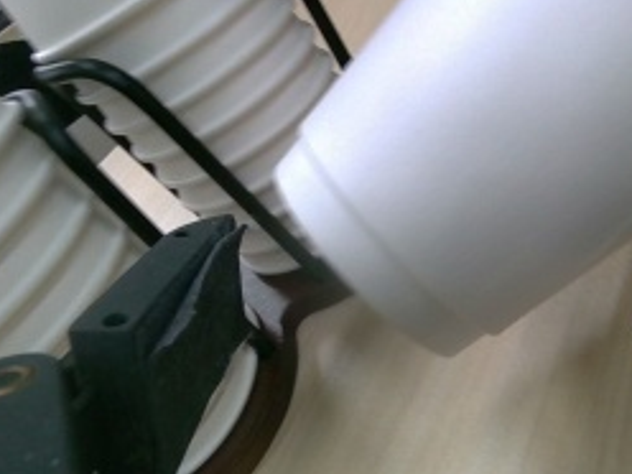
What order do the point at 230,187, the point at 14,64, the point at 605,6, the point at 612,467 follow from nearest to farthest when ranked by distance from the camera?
1. the point at 605,6
2. the point at 612,467
3. the point at 230,187
4. the point at 14,64

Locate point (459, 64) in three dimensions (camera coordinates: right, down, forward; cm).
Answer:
(2.7, -3.3, 10.1)

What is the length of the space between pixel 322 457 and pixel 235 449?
32mm

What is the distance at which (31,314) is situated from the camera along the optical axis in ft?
0.533

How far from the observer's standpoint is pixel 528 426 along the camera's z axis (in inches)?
6.18

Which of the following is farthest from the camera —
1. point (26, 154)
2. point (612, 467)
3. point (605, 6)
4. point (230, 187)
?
point (230, 187)

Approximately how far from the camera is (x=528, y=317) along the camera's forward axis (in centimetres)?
18.0

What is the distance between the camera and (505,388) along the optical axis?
16.8 cm

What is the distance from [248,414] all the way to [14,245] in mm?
98

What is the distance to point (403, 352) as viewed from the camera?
0.201m

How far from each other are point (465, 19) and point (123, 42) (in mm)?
120

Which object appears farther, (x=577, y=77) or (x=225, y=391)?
(x=225, y=391)

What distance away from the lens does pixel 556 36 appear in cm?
9.3

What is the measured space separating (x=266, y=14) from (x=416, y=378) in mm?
139

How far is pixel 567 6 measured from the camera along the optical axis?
9.2 centimetres

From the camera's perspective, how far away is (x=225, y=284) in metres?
0.096

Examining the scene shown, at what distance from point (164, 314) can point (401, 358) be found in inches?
5.38

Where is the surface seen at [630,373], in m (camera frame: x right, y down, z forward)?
(0.090, 0.039, 0.149)

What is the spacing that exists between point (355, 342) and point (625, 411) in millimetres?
101

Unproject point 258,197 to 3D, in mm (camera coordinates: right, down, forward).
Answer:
(-21, -15, 212)

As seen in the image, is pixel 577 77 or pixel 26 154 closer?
pixel 577 77

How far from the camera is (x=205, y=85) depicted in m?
0.188

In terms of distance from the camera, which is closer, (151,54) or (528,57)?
(528,57)
